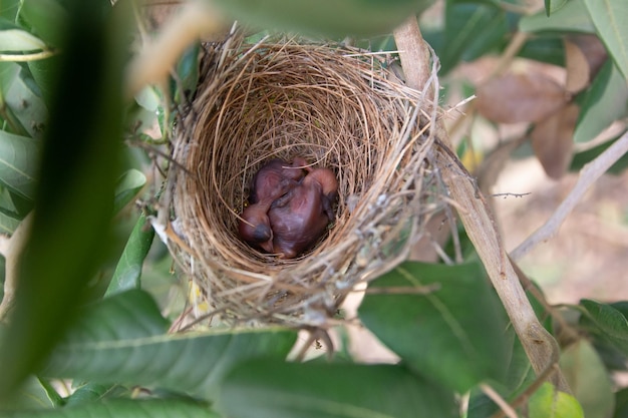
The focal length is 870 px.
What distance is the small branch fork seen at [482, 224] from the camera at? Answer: Roughly 274 millimetres.
